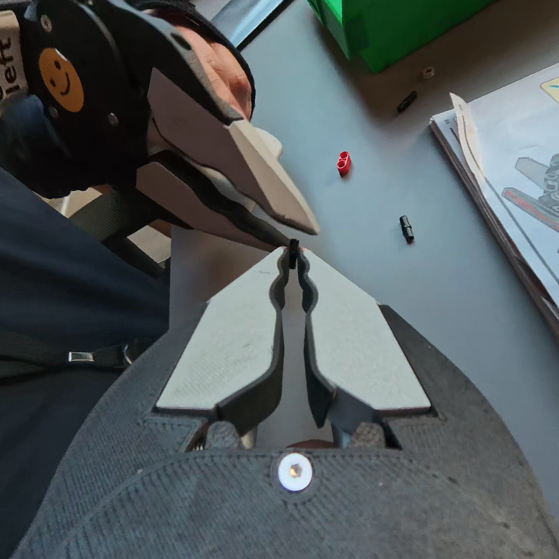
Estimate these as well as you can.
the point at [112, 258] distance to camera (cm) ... 28.7
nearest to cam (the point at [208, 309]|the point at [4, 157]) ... point at [208, 309]
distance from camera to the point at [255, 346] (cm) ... 8.0
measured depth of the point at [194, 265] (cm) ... 24.8
